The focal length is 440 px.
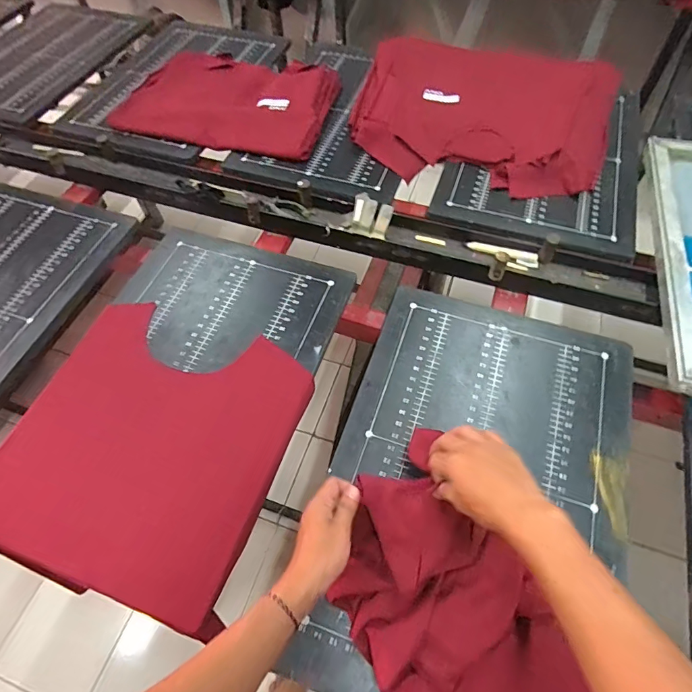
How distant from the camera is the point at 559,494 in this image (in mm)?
611

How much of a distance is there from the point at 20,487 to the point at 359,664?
1.843ft

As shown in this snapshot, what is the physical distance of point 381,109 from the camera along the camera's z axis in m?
1.041

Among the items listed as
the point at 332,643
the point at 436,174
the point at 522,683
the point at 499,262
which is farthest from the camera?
the point at 436,174

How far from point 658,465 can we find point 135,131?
125.8 centimetres

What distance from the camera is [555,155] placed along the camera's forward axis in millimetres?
931

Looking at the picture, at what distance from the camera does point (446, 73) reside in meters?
1.108

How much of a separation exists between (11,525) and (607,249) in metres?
1.111

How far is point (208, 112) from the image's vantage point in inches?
43.49

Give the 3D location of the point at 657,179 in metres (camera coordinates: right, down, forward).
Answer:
(0.644, -0.345, 0.910)

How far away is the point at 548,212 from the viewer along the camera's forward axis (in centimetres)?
90.8

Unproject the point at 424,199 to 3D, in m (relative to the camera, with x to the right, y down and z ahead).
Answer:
(0.173, -0.322, 0.972)

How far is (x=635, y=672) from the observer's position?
30.7 centimetres

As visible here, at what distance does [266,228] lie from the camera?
0.913 metres

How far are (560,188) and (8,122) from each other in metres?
1.421

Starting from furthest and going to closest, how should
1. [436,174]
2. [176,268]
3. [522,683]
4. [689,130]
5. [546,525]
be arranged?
[689,130], [436,174], [176,268], [522,683], [546,525]

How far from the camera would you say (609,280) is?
32.26 inches

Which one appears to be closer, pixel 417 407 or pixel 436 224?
pixel 417 407

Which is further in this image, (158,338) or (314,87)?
(314,87)

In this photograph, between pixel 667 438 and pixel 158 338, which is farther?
pixel 158 338

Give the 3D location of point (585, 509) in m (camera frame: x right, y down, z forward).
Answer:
(0.327, 0.223, 0.600)

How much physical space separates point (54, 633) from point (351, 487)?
1.356 meters

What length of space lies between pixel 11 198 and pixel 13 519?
724 millimetres
